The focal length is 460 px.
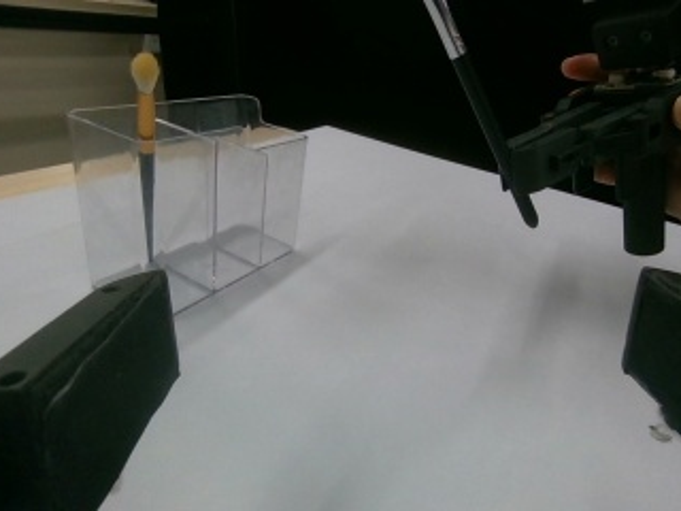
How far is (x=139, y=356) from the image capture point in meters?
0.075

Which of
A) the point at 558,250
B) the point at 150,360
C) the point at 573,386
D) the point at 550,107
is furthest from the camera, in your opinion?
the point at 550,107

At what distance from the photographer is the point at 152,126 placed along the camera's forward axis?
202 mm

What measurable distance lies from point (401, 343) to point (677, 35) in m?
0.219

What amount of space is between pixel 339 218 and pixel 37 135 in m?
1.416

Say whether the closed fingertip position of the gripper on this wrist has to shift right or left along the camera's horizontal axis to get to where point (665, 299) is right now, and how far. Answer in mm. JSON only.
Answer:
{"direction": "right", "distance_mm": 40}

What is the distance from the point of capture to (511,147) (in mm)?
228

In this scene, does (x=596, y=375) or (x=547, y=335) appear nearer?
(x=596, y=375)

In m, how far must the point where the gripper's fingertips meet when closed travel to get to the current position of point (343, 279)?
0.206

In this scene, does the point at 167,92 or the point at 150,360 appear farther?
the point at 167,92

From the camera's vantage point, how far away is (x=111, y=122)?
0.805 ft

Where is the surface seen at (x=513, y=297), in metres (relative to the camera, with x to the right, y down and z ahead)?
(0.127, 0.030, 0.333)

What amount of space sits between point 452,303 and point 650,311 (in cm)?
23.9

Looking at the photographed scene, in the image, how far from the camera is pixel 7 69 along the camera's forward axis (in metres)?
1.294

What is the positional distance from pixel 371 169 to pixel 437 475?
0.399 metres

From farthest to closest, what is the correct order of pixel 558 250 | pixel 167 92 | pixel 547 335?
pixel 167 92 > pixel 558 250 > pixel 547 335

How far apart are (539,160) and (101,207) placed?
22.0cm

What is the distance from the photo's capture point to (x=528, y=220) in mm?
238

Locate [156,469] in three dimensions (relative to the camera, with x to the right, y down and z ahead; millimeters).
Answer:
(-71, 82, 178)

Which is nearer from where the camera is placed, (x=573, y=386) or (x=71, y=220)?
(x=573, y=386)

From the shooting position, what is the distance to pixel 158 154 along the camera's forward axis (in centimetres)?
21.0

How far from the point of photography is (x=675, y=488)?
0.665 ft

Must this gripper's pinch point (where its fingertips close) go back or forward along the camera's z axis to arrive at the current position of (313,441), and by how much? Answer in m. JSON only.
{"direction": "forward", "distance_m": 0.086}

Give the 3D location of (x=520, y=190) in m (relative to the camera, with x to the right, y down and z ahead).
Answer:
(0.088, -0.032, 0.224)

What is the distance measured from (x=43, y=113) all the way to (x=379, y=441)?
160.8cm

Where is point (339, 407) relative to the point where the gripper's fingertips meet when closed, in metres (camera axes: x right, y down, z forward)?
(-0.013, 0.064, 0.105)

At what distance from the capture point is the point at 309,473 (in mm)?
186
